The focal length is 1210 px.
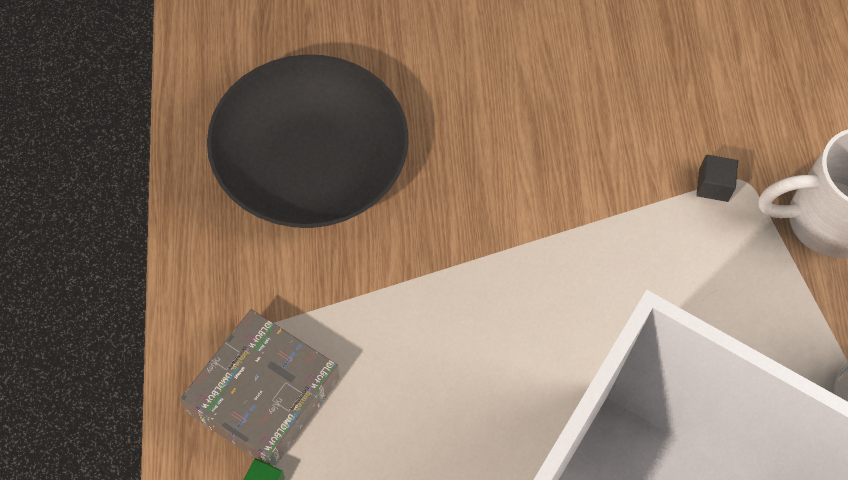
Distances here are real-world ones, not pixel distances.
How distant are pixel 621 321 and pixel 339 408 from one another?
220 millimetres

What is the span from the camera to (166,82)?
98.7cm

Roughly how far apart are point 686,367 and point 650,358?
2.7cm

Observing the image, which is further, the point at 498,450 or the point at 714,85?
the point at 714,85

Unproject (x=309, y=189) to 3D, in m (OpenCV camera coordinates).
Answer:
(-0.089, -0.039, 0.943)

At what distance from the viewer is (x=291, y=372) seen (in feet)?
2.781

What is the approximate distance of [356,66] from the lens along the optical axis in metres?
0.957

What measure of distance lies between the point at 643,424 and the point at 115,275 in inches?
45.58

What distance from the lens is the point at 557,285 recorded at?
3.008 feet

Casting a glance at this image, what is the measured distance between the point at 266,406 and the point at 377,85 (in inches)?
10.77

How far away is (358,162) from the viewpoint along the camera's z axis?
95.4 centimetres

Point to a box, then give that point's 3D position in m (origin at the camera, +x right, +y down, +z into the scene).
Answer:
[260, 388], at (-0.114, 0.103, 0.842)

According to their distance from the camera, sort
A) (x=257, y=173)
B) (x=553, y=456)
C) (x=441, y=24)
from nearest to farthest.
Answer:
(x=553, y=456) < (x=257, y=173) < (x=441, y=24)

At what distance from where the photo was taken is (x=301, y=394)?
0.841 meters

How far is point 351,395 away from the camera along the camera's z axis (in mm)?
874

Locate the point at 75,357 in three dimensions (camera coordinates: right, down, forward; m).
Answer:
(-0.512, 0.173, 1.779)

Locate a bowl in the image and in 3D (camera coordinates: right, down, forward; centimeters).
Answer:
(307, 141), at (-9.2, -7.8, 96.1)

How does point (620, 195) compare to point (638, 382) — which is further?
point (620, 195)

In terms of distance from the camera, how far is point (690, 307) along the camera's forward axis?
0.912 metres
